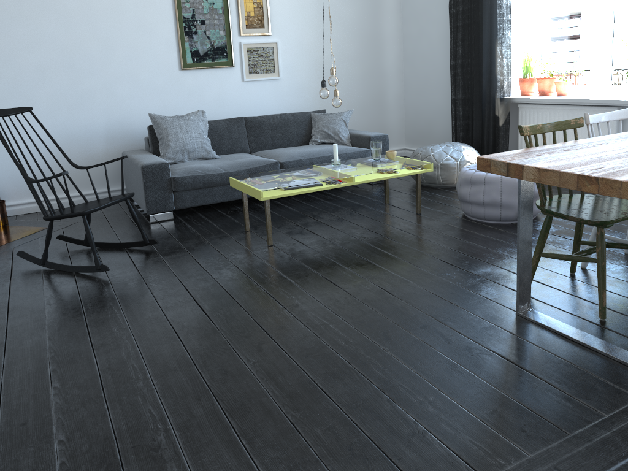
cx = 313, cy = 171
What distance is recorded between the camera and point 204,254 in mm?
3513

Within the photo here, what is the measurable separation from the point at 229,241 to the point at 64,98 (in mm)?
2396

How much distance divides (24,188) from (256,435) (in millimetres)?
4074

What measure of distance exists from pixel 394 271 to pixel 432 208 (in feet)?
4.61

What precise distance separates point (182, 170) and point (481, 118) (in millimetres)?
2997

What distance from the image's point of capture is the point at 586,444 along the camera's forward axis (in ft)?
5.22

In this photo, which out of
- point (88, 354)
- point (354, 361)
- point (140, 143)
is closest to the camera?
point (354, 361)

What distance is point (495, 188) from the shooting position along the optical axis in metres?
3.74

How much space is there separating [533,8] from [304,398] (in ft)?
15.9

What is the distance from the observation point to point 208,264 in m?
3.32

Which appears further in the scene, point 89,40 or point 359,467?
point 89,40

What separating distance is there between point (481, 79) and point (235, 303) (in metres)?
3.72

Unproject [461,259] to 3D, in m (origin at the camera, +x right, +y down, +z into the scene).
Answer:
(0.86, 0.52, 3.15)

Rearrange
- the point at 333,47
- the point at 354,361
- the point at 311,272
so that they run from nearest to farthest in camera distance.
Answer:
the point at 354,361 < the point at 311,272 < the point at 333,47

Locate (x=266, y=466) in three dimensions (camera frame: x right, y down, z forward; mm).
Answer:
(-140, 867, 1585)

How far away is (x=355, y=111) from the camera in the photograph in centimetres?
643

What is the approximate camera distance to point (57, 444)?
1734mm

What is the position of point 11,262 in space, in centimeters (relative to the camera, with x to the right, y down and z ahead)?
(-201, 61, 359)

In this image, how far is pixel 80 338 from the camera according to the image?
8.03ft

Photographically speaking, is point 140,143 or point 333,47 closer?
point 140,143

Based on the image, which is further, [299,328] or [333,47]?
[333,47]

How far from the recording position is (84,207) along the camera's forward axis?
3.40 meters

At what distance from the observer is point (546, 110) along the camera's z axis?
4.93 metres
